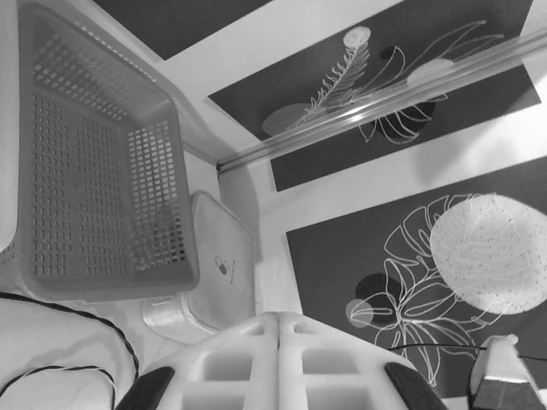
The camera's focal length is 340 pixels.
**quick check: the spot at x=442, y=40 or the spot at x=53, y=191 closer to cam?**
The spot at x=53, y=191, by the look of it.

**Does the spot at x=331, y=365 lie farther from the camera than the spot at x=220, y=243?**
No

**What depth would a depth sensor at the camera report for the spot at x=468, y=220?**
I'd estimate 0.709 metres.

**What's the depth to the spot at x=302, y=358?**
I'd estimate 0.069 metres.

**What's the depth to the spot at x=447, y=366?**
0.670 metres or so.

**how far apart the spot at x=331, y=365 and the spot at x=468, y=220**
0.752 metres

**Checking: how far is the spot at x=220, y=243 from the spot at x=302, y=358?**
Estimated: 0.580 metres.

